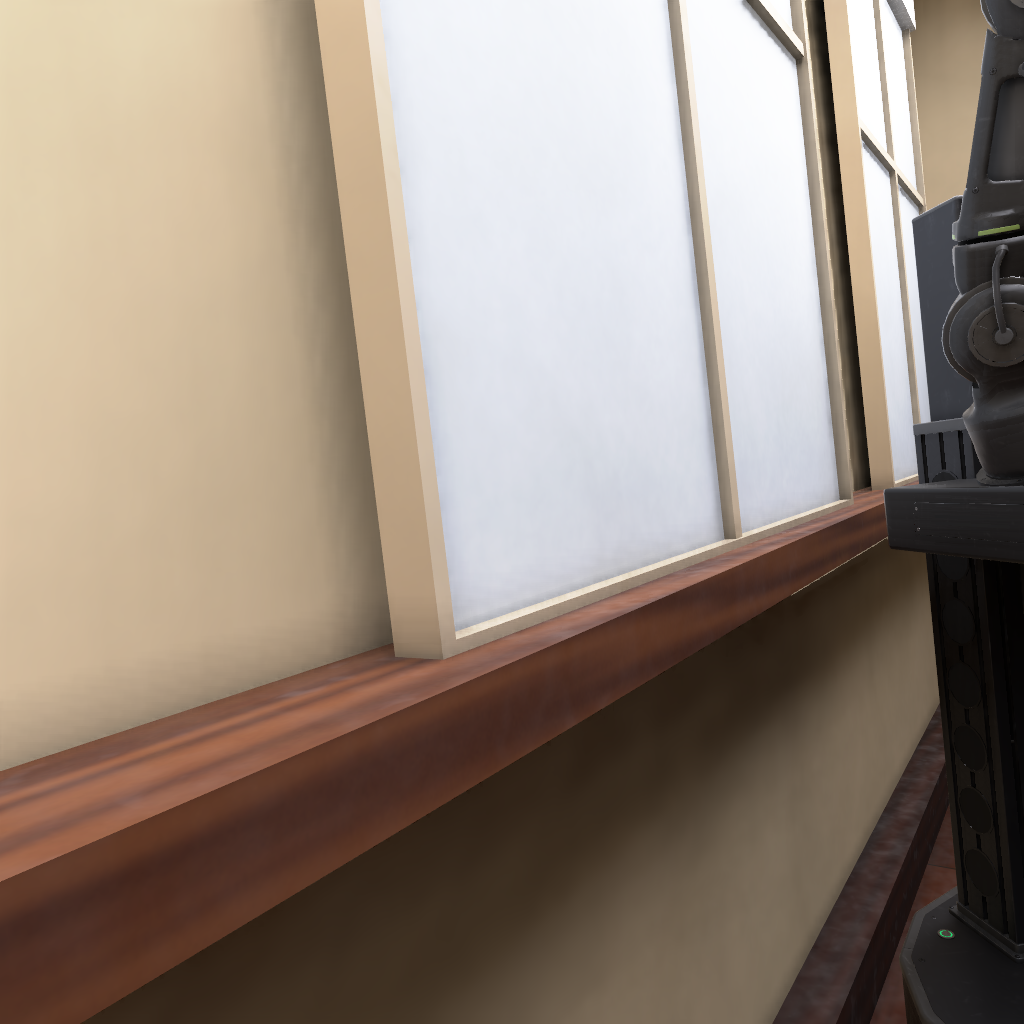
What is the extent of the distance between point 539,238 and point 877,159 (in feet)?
5.405

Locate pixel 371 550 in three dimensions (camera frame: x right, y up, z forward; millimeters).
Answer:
(-106, -29, 590)

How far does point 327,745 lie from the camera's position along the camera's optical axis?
371mm

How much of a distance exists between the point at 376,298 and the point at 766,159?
3.088 feet

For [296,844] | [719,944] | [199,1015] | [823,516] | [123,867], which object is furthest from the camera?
[823,516]

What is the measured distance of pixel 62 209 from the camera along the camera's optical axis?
427mm

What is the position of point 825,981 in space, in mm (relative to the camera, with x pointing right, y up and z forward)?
(496, -743, 1239)

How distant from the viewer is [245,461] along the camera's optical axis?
50.8 cm

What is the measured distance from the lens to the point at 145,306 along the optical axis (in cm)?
46.1

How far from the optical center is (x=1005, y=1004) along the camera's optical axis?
0.953 metres

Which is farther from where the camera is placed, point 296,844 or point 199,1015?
point 199,1015

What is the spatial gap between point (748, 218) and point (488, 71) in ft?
2.006

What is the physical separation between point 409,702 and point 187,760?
0.113 meters

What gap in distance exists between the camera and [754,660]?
3.958ft

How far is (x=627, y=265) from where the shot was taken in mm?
817

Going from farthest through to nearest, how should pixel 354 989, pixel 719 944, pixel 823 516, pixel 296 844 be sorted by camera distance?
pixel 823 516 > pixel 719 944 > pixel 354 989 > pixel 296 844

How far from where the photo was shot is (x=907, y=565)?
2.201 meters

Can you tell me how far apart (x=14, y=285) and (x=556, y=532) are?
423 mm

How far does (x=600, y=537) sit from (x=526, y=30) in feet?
1.500

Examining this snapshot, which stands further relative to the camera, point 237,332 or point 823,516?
point 823,516

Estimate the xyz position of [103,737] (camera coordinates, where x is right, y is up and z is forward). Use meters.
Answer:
(-0.221, -0.122, 0.425)

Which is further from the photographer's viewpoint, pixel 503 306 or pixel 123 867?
pixel 503 306

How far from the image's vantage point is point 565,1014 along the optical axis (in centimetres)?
74.7
